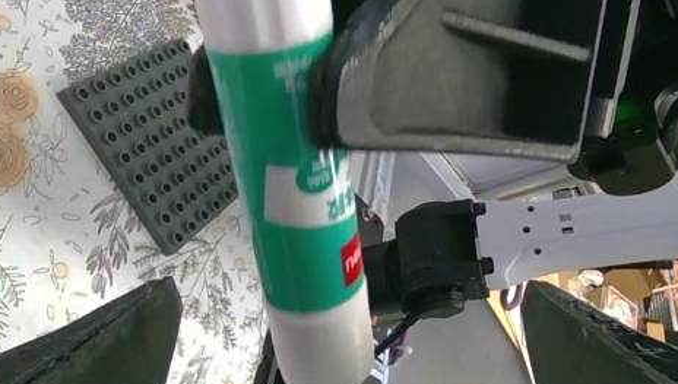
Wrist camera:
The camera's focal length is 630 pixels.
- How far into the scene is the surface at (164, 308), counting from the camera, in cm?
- 13.7 cm
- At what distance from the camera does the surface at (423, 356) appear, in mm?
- 667 mm
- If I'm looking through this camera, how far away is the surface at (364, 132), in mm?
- 95 mm
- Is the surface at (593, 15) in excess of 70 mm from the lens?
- yes
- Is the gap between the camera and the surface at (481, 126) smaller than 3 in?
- no
